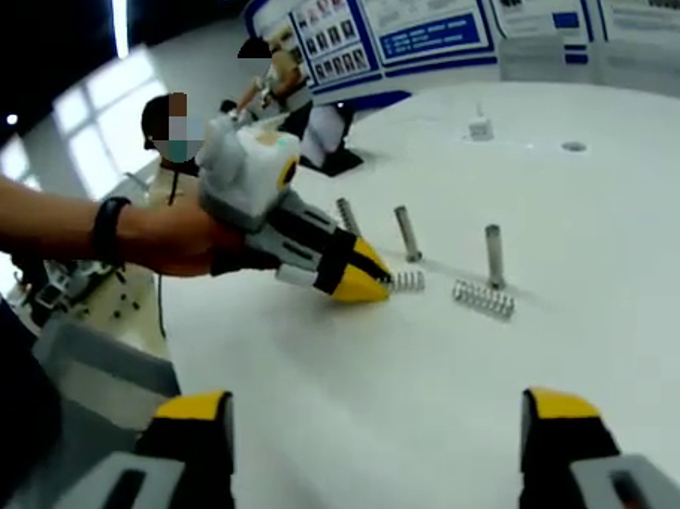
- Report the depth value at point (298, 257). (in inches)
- Around 9.8in
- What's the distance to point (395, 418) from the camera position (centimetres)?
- Around 18.3cm
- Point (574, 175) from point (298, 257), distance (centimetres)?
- Around 35.0cm
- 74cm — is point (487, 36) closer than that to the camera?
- No
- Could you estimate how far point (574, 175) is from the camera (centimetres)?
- Around 30.9cm
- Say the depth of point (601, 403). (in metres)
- Around 0.123m
